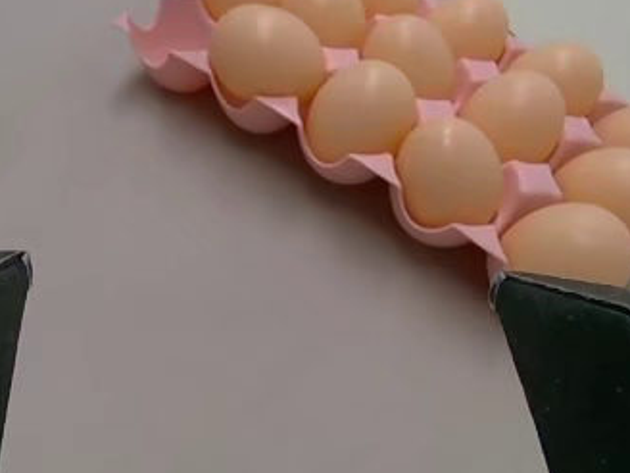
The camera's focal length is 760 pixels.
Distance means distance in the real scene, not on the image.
- dist pixel <385, 279> to pixel <387, 79>? Reply in plain English.
- Roughly 3.0 inches.
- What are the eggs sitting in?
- The eggs are sitting in a pink carton with molded cups.
- How much is the distance from the egg carton at <187, 22> to pixel <250, 16>? Reply in plain English.
- Close to 2.1 inches.
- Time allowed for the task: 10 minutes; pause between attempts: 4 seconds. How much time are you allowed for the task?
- You are allowed 10 minutes for the task.
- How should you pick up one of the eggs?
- Close your fingers slowly around it and use only light force, since it could crack.
- From this vantage point, how far off is pixel <352, 152>? Reply in plain English.
- The depth is 11.4 inches.
- Estimate how far from the lens pixel <440, 206> is. Reply in plain English.
- Maybe 11.1 inches.
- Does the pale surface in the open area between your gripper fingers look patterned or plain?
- It looks plain, with no obvious pattern.
